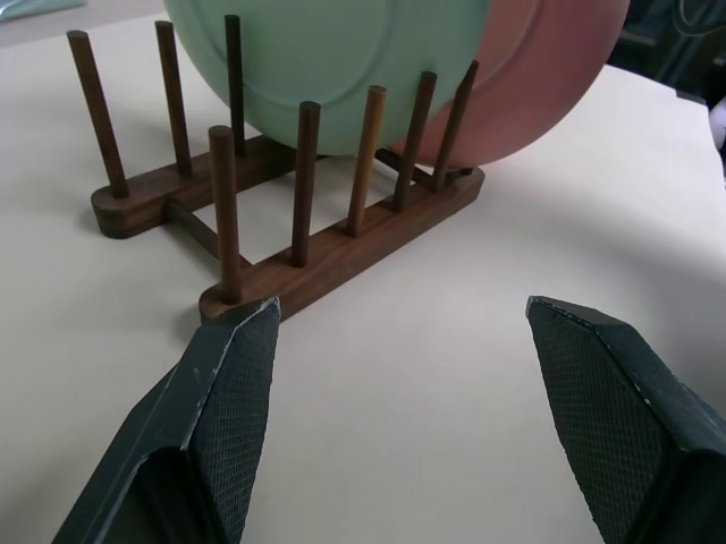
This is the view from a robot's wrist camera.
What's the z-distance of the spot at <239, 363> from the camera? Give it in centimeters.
Around 7.6 centimeters

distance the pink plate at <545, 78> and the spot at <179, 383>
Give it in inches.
Around 9.4 inches

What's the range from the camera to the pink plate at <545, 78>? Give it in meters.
Around 0.233 meters

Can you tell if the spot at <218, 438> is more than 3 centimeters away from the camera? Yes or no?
Yes

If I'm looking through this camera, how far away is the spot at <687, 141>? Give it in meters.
Around 0.456 meters

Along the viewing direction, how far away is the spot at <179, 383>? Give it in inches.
Around 2.6 inches

